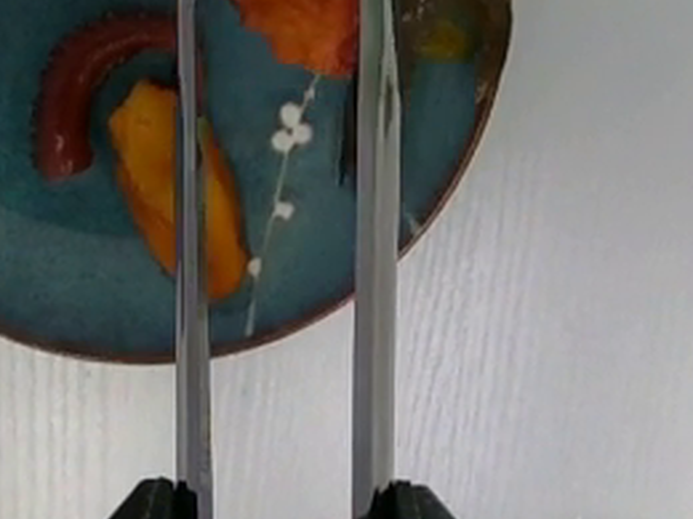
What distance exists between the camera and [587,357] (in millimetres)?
356

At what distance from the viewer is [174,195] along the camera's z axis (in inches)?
12.19

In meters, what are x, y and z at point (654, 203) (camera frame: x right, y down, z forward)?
(0.101, -0.018, 0.350)

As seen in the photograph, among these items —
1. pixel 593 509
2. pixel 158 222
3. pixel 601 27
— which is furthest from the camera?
pixel 593 509

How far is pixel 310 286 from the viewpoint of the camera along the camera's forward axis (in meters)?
0.32

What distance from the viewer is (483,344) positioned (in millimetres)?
353

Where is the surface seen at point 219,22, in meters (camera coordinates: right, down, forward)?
(-0.039, -0.071, 0.321)

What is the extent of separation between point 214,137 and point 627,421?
0.562ft

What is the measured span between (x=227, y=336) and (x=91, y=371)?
0.06m

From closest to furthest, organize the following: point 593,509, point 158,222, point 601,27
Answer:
point 158,222 < point 601,27 < point 593,509

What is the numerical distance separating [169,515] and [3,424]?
0.24 meters

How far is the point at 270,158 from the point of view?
0.33 meters

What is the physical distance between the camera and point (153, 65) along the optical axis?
31.9cm

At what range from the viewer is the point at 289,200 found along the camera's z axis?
0.33m

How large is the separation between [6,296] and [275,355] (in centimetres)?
8.9

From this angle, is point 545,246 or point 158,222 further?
point 545,246

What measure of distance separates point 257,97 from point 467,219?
7.9cm

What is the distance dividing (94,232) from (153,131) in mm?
37

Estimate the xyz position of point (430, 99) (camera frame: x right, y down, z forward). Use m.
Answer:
(0.024, -0.047, 0.315)

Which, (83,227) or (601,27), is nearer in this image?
(83,227)

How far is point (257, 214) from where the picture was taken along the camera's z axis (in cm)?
32.6

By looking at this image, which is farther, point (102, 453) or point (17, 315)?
point (102, 453)

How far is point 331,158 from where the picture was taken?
1.061 feet
